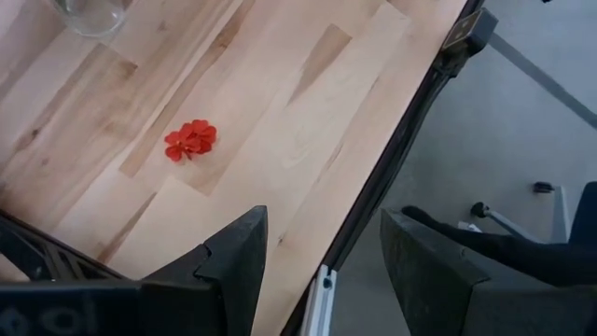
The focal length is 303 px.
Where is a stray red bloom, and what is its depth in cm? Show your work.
Position in the image: (191, 140)
Endpoints: (164, 150), (216, 129)
Size in pixels = √((216 - 164)² + (150 - 129)²) = 56 px
Physical size ≈ 5.5 cm
Distance from the camera = focal length × physical size / size in pixels = 303 × 5.5 / 56 = 29.8 cm
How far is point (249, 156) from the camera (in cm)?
32.5
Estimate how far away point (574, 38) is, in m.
1.554
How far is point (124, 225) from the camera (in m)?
0.294
